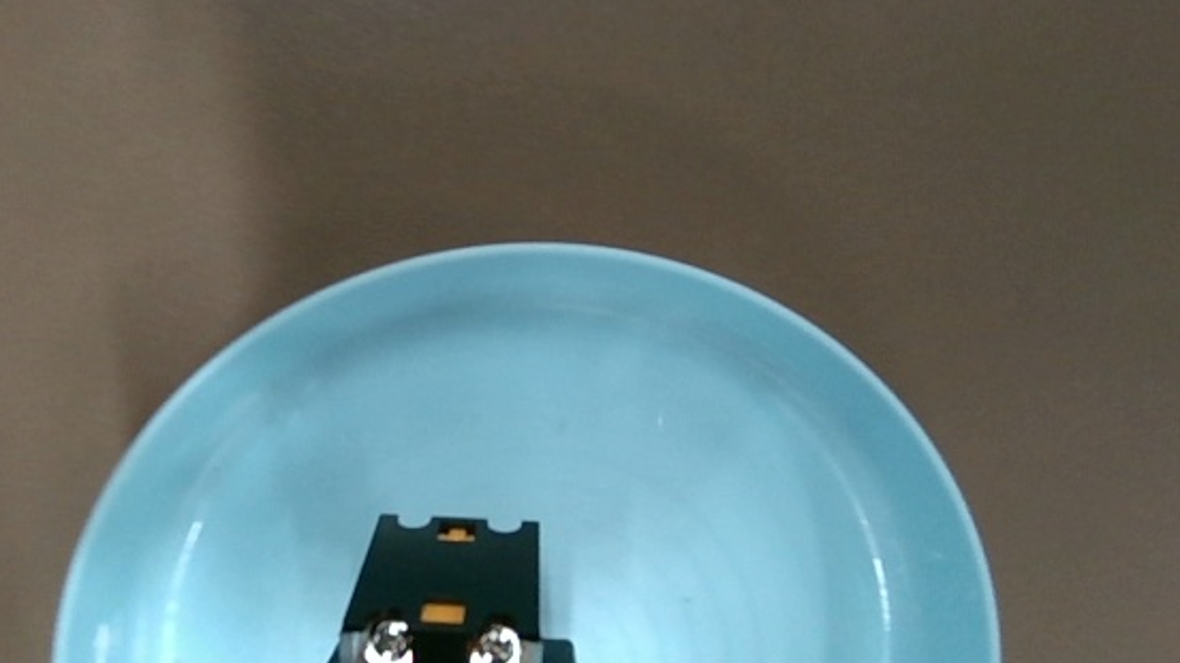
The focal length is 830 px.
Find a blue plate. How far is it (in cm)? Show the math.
Pixel: (768, 580)
Endpoints: (114, 476), (991, 589)
Size in the image = sqrt((991 - 114)**2 + (589 - 476)**2) = 884 px
Actual size ~ 16.7 cm
Depth = focal length * actual size / size in the image = 830 * 16.7 / 884 = 15.7 cm
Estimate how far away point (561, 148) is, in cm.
16.3
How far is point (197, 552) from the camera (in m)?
0.168
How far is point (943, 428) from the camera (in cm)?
17.5
